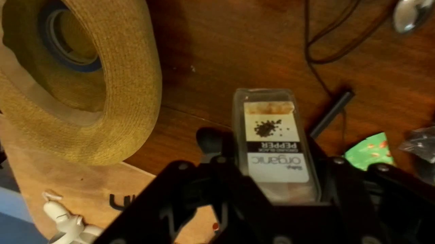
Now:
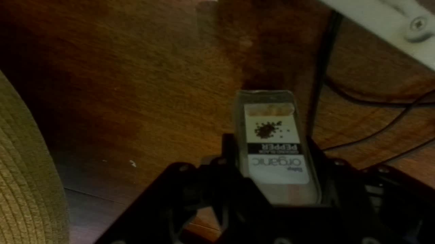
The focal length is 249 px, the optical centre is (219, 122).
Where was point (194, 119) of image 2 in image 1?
[234, 23]
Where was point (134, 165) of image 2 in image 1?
[193, 70]
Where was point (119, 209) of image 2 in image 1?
[179, 117]
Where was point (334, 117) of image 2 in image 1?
[323, 10]
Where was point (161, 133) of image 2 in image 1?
[213, 38]
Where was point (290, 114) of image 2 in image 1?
moved
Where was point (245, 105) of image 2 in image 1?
moved
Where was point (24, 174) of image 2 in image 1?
[146, 36]
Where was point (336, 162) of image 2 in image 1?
on the gripper
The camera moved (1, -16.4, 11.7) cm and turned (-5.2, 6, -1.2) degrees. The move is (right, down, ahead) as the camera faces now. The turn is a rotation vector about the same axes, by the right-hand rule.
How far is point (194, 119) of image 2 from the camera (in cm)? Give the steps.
Same point in image 1: (234, 23)
Lens distortion: small
Corrected for the turn = (234, 23) rotated by (5.2, -6, 1.2) degrees = (210, -4)
Shift in y = -4 - 119 = -123 px
Pixels from centre = -4 - 122 = -126 px
Depth = (focal length × move down - pixels from centre × move ahead) / shift = (249 × (-16.4) - (-126) × 11.7) / (-123) = (-4083.6 - (-1474.2)) / (-123) = -2609.4 / (-123) = 21.2 cm
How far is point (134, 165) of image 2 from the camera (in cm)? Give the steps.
Same point in image 1: (193, 70)
Lens distortion: small
Corrected for the turn = (193, 70) rotated by (5.2, -6, 1.2) degrees = (167, 44)
Shift in y = 44 - 165 = -121 px
Pixels from centre = 44 - 122 = -78 px
Depth = (focal length × move down - pixels from centre × move ahead) / shift = (249 × (-16.4) - (-78) × 11.7) / (-121) = (-4083.6 - (-912.6)) / (-121) = -3171 / (-121) = 26.2 cm
